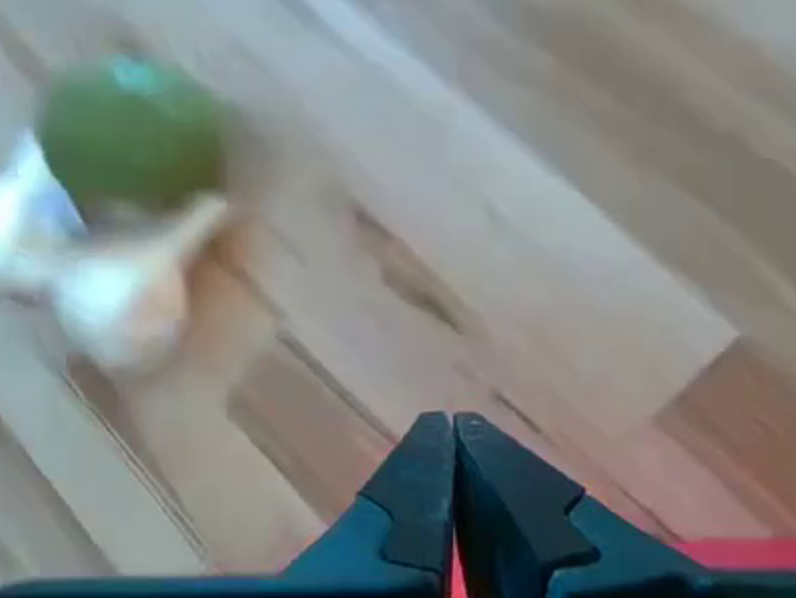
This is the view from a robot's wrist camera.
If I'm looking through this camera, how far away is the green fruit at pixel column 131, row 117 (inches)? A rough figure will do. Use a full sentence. The image puts the green fruit at pixel column 131, row 117 at a depth of 8 in.
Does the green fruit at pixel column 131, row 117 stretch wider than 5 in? Nope.
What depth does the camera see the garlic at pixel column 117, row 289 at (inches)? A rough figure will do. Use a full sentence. Along the camera's viewing axis, the garlic at pixel column 117, row 289 is 8 in out.
